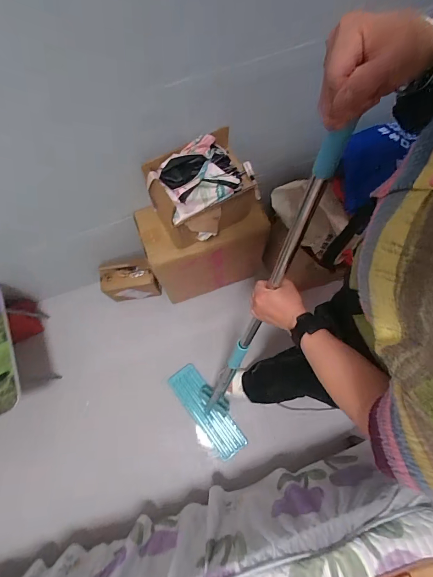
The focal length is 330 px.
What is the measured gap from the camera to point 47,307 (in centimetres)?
169.2

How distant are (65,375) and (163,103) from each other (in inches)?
68.12

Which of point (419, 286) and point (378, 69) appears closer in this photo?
point (419, 286)

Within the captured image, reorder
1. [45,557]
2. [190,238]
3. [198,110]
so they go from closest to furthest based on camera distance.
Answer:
[198,110] → [190,238] → [45,557]

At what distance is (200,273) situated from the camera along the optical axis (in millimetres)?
1050

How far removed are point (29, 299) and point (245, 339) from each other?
0.856 m

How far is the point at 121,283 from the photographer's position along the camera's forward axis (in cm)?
111.5

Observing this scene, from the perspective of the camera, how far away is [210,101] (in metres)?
0.687

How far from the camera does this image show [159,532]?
91.3 centimetres

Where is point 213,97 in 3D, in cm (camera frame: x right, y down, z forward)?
(-0.6, -39.5, 67.8)

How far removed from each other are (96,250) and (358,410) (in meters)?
0.890

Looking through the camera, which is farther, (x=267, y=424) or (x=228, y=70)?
(x=267, y=424)

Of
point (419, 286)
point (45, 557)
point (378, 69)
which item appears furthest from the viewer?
point (45, 557)

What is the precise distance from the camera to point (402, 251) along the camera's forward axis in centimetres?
26.0

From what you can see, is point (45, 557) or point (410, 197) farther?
point (45, 557)

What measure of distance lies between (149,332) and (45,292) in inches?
36.69

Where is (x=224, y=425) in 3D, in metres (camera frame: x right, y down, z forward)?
(0.026, 0.479, 1.145)

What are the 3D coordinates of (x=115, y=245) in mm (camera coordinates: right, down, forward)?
(-324, -138, 1052)

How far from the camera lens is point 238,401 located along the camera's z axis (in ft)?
3.804

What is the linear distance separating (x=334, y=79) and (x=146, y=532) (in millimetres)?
1146

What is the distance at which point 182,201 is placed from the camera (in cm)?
73.0

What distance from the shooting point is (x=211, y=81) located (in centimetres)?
62.7

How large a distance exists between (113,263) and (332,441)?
952 mm
